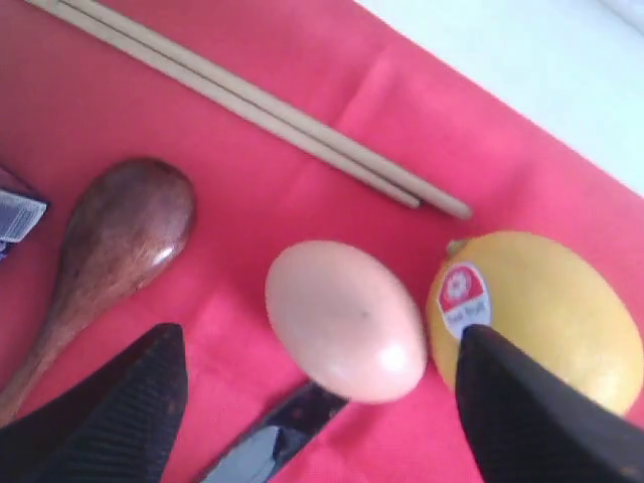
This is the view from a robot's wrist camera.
Q: Estimate the straight-line distance from the gripper tips to the cloth seen at <84, 108>. (in centimetres) No need to be exact.
A: 14 cm
